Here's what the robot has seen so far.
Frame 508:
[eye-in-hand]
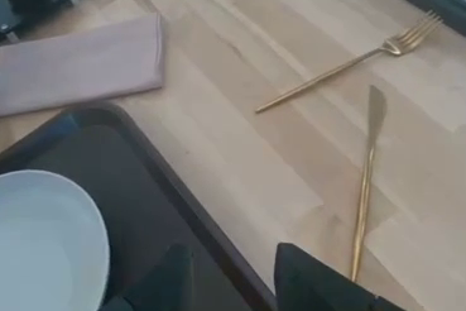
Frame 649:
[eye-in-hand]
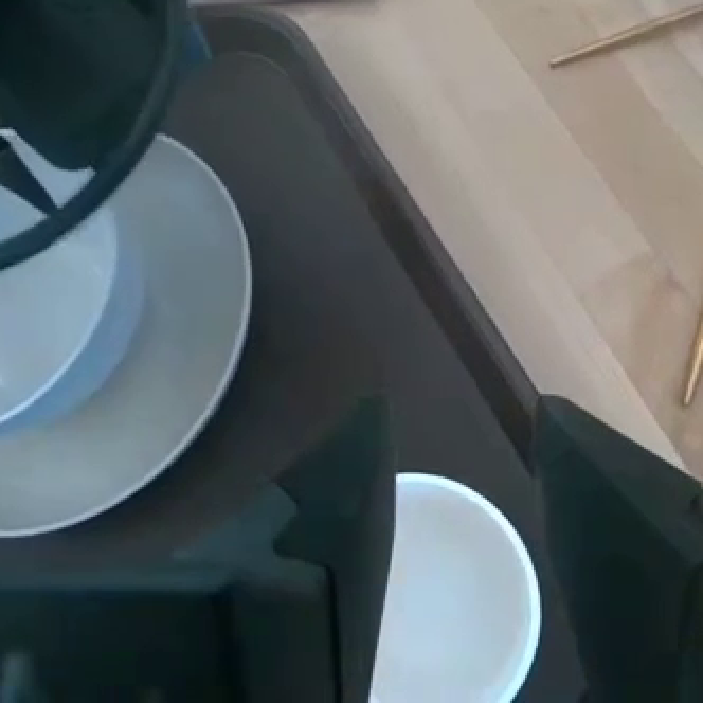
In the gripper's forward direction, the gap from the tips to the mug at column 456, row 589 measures 10.3 centimetres.
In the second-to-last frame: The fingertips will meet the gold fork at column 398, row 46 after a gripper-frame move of 20.7 centimetres to the right, 4.7 centimetres up and 38.3 centimetres forward.
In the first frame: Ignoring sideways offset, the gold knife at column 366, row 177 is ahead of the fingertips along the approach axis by 27.7 centimetres.
